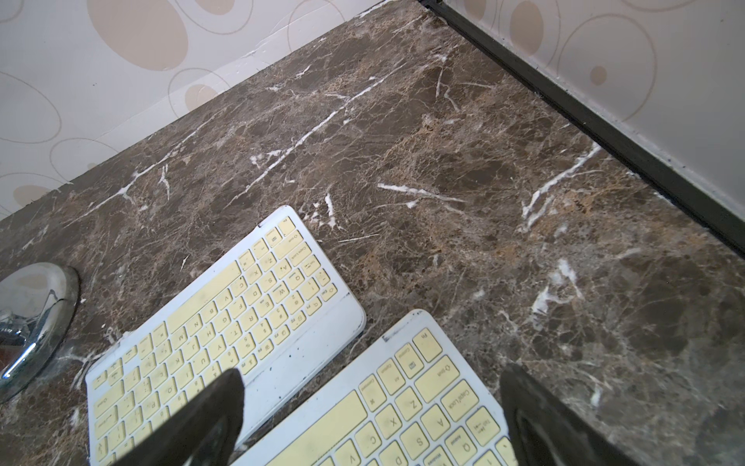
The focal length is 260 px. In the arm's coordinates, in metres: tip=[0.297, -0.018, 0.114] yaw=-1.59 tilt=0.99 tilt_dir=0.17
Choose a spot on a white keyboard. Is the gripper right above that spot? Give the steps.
White keyboard: at (267, 314)
Spot straight below the gripper: (410, 382)
Gap right in the image: about -0.122 m
Gap up in the image: about 0.048 m
Image right, in the arm's axes = (cos(yaw), sin(yaw)) = (cos(-1.59), sin(-1.59)) = (-0.019, -1.000)
Image up, in the arm's axes = (-sin(yaw), cos(yaw)) = (1.000, -0.019)
Move = gap right * image right + gap up * image up = -0.122 * (-0.019, -1.000) + 0.048 * (1.000, -0.019) = (0.050, 0.121) m
Goal = tip + move = (0.297, -0.018) + (0.050, 0.121) = (0.347, 0.103) m
Length of the move = sqrt(0.050^2 + 0.121^2) = 0.131 m
Lined up (within 0.02 m)? 0.131 >= 0.02, so no
